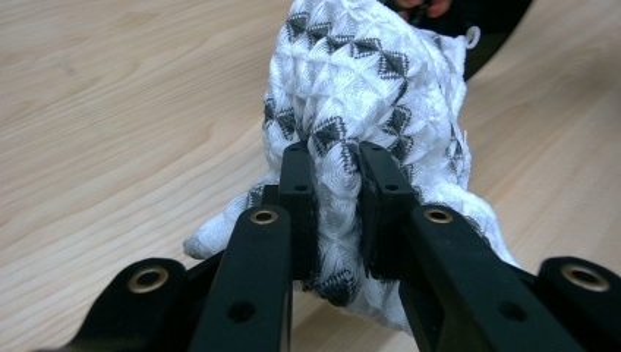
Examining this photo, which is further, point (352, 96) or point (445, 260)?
point (352, 96)

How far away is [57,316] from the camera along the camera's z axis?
160 mm

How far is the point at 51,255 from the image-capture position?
176 millimetres

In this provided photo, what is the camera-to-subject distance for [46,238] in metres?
0.18

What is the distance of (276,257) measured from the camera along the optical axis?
62 millimetres

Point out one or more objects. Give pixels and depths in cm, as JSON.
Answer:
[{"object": "cloth", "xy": [366, 81], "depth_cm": 10.3}]

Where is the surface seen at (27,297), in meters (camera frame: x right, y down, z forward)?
(-0.147, 0.062, 0.163)

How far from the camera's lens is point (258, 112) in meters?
0.25

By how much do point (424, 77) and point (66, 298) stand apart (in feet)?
0.66

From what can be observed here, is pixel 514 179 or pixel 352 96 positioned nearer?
pixel 352 96

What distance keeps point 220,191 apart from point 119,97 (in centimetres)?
12.1

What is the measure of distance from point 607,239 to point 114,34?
424 mm

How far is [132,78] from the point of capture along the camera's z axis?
0.26m

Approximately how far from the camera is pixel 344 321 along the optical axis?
0.17 meters

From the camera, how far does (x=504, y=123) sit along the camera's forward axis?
0.27 metres

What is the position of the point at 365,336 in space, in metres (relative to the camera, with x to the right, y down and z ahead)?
(0.029, 0.085, 0.168)

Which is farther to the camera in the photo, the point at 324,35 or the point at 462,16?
the point at 462,16

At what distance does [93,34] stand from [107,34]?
1.2cm
